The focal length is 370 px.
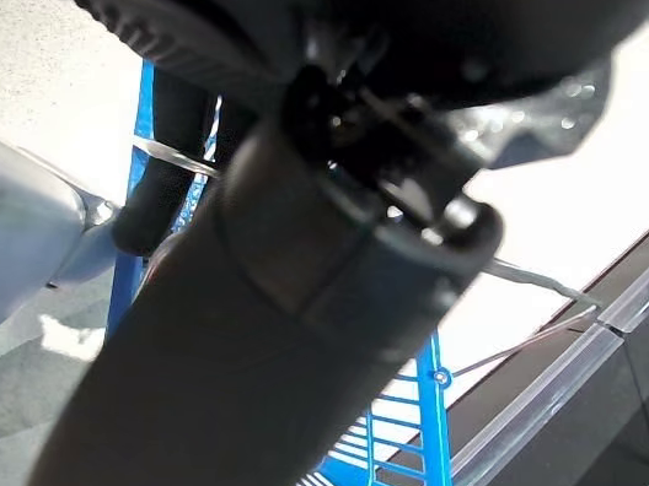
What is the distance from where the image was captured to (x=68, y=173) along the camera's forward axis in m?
0.465

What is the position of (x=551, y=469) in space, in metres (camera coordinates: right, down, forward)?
(0.348, 0.349, 0.576)

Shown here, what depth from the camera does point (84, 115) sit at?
0.477 meters

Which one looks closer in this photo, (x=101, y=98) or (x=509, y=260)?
(x=101, y=98)

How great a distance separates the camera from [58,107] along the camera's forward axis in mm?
465

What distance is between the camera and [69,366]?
451 millimetres

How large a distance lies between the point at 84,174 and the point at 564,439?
0.798 m

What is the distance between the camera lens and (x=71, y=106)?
47.2cm

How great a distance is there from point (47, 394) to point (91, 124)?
1.114ft

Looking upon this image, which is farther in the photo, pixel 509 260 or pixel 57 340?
pixel 509 260

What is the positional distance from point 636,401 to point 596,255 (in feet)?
1.038

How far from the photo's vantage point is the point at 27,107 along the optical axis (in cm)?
45.2

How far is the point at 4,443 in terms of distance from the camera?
0.423 metres

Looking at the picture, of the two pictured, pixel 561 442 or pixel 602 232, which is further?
pixel 602 232

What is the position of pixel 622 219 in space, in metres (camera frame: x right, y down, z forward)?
(0.701, -0.057, 0.887)

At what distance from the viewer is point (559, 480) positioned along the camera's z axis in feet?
1.915

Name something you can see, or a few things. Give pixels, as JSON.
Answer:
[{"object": "blue basket", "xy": [414, 447]}]

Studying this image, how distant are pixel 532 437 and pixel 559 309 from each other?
327 mm
